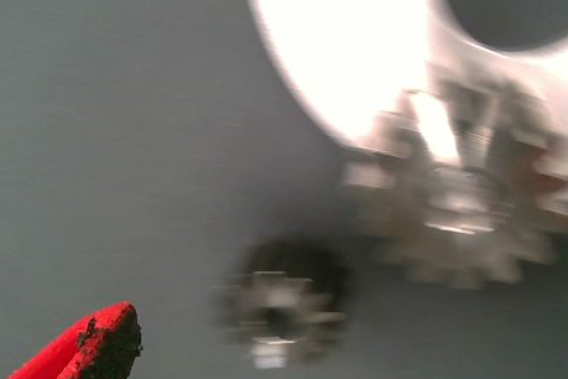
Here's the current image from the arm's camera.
<question>Could a parallel gripper set to 0.72 inches close around the small steel gear at (290, 295)?</question>
<answer>No.</answer>
<question>please estimate depth for the small steel gear at (290, 295)
[inches]</question>
<answer>6.4 inches.</answer>
